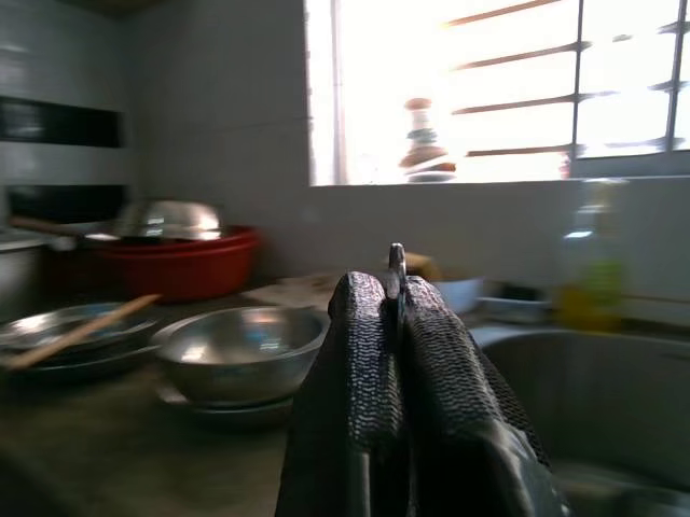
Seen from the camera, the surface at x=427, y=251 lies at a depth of 746 millimetres.
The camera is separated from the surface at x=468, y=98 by 1078 millimetres.
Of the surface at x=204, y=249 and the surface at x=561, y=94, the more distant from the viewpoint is the surface at x=561, y=94.
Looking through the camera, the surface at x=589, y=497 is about 517 millimetres away.
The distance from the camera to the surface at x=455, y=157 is 1014 millimetres.
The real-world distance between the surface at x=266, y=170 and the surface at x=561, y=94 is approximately 666 millimetres.
